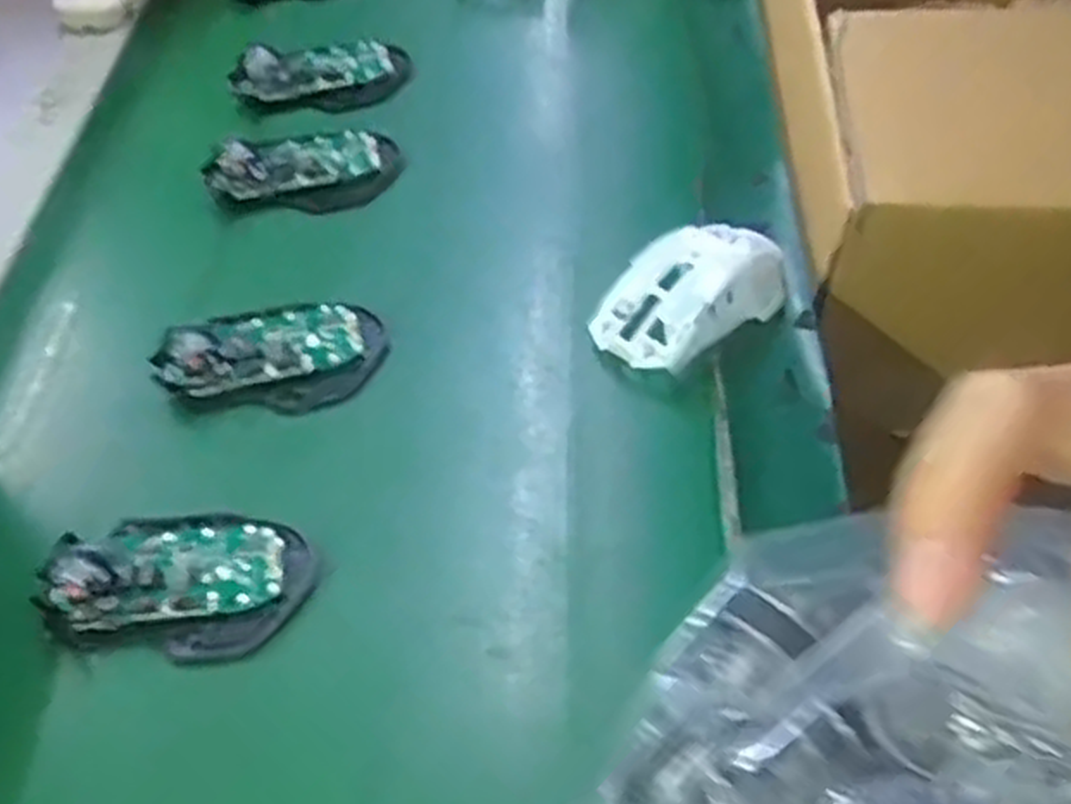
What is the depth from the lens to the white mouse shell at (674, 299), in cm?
52.9
